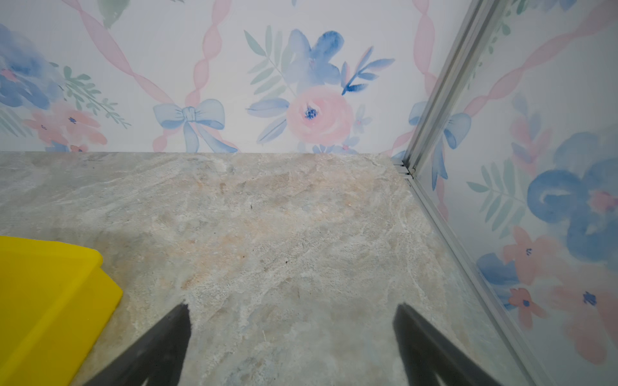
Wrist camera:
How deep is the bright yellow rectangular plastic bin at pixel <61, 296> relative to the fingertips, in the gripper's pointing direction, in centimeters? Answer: 7.5 centimeters.
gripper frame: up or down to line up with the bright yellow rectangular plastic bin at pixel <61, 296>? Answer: Down.
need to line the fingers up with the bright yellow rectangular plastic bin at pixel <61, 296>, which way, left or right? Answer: Left.
